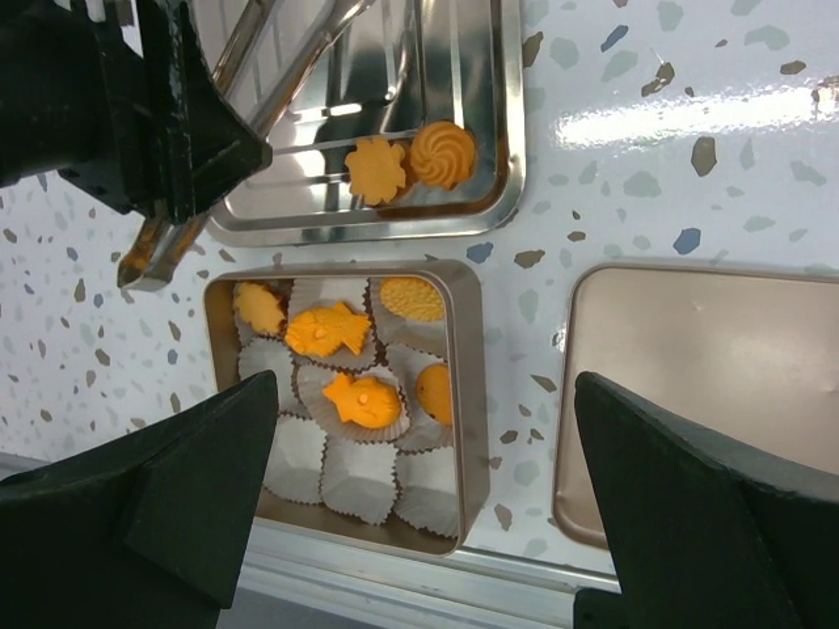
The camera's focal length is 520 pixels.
Suppose the camera sits at the origin with axes x forward, y left, z up. Where, in centimetres, is the swirl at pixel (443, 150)?
Answer: (31.4, -0.8, 10.5)
